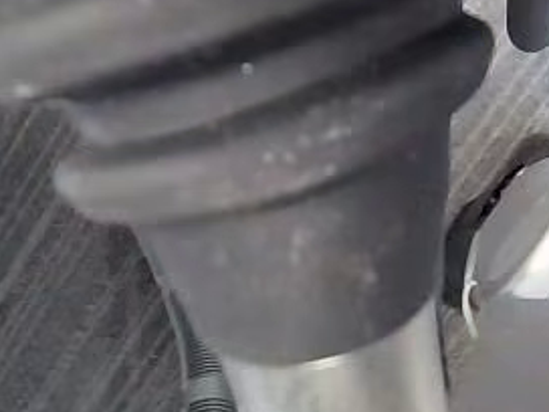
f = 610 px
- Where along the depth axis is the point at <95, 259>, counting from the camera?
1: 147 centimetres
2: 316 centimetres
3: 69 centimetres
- 3: 69 centimetres
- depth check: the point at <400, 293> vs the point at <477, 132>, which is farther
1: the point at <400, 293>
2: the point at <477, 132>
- 2: the point at <477, 132>
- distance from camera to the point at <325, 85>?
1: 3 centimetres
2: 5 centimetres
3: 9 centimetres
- 2: 5 centimetres
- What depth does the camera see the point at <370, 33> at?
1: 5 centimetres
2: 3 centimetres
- 1: 5 centimetres
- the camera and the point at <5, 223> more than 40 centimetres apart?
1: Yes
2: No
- 1: Yes
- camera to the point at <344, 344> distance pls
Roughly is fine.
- 6 centimetres
